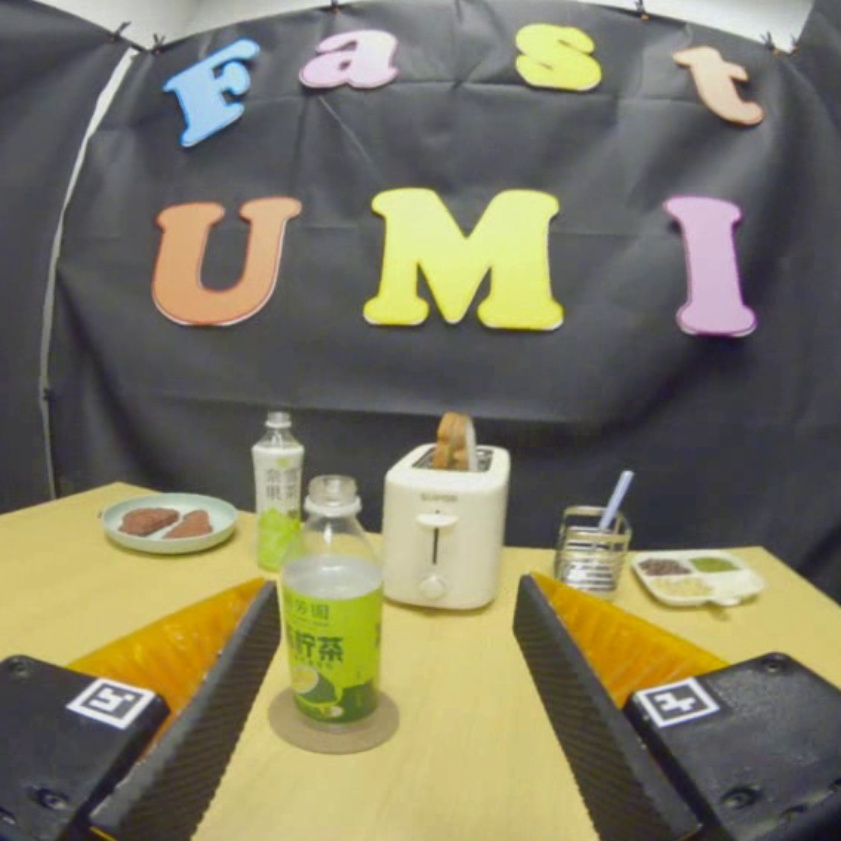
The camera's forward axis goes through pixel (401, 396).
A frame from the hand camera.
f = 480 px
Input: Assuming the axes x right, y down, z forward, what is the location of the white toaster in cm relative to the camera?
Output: [4.1, 12.0, 46.0]
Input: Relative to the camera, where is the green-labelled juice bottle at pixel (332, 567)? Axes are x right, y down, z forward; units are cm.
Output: [-3.7, 10.6, 24.2]
